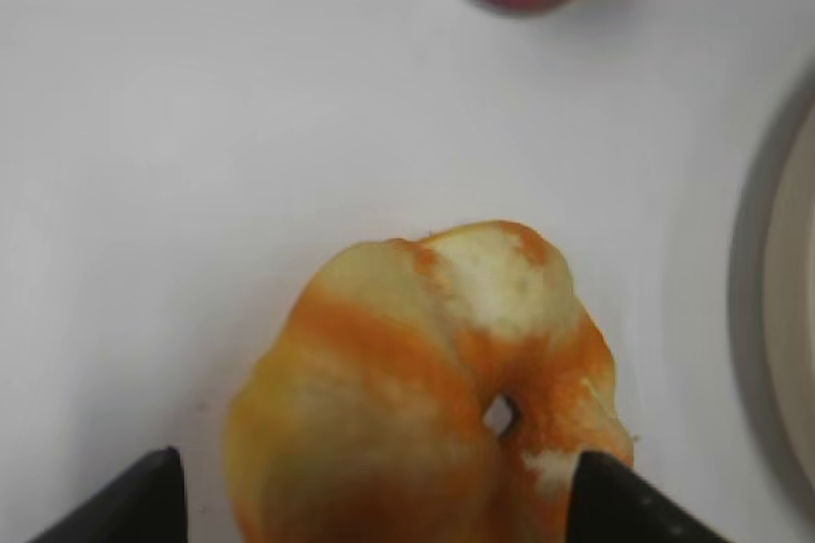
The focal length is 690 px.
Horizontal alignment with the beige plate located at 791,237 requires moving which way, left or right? right
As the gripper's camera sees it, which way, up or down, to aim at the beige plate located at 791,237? up
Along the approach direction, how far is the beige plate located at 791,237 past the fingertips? about 6.4 centimetres
